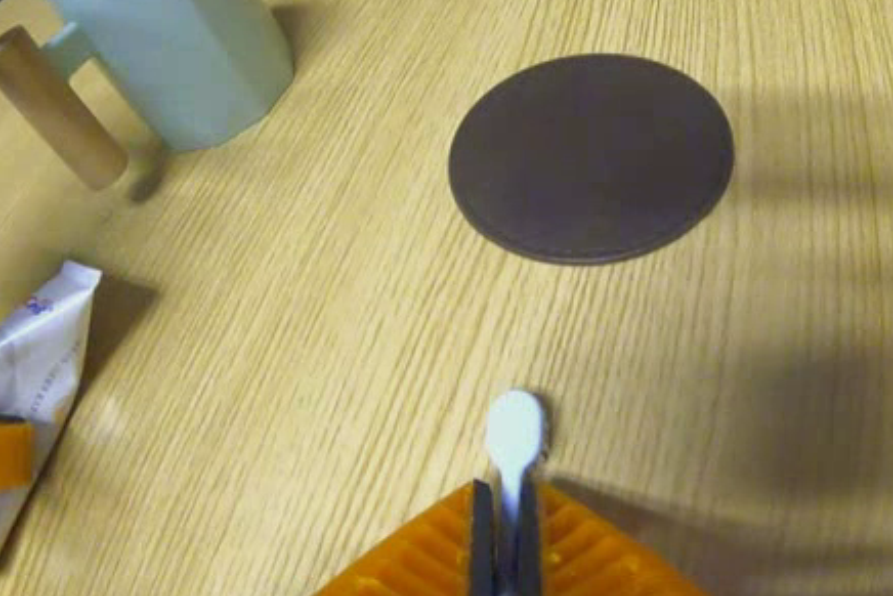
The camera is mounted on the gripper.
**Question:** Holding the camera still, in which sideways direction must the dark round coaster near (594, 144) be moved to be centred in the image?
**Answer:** left

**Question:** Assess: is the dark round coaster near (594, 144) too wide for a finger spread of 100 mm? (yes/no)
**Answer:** No.

